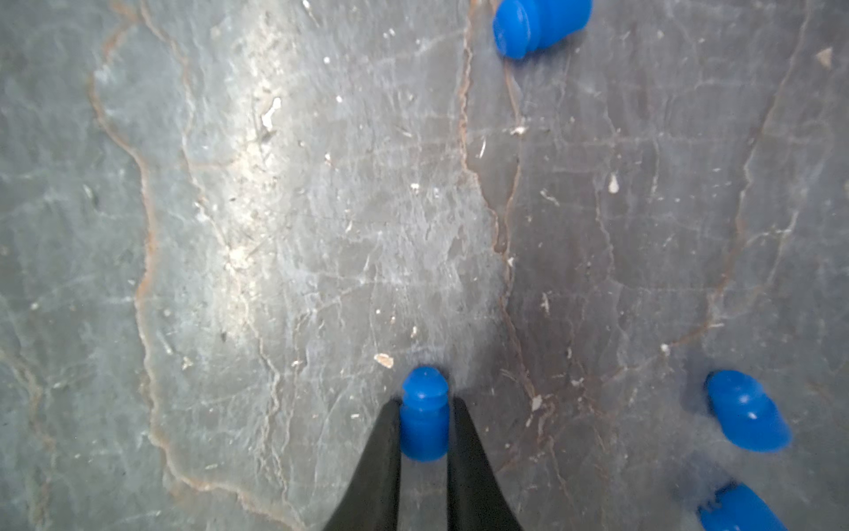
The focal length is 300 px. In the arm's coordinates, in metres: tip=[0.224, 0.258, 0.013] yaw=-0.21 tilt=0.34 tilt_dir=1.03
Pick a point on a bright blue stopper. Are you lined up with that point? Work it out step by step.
Bright blue stopper: pixel (529, 23)
Going straight down, the gripper lands at: (419, 427)
Gap right in the picture ~ 0.026 m
Gap up in the picture ~ 0.107 m
Picture right, in the arm's axes = (cos(yaw), sin(yaw)) = (cos(-0.21), sin(-0.21)) = (0.978, -0.208)
Picture up, in the arm's axes = (-sin(yaw), cos(yaw)) = (0.208, 0.978)
Move = gap right * picture right + gap up * picture up = 0.026 * (0.978, -0.208) + 0.107 * (0.208, 0.978) = (0.048, 0.099) m
New position = tip + move = (0.224, 0.258) + (0.048, 0.099) = (0.272, 0.357) m
Distance to move = sqrt(0.048**2 + 0.099**2) = 0.110 m
Lined up (within 0.02 m)? 0.110 >= 0.02, so no
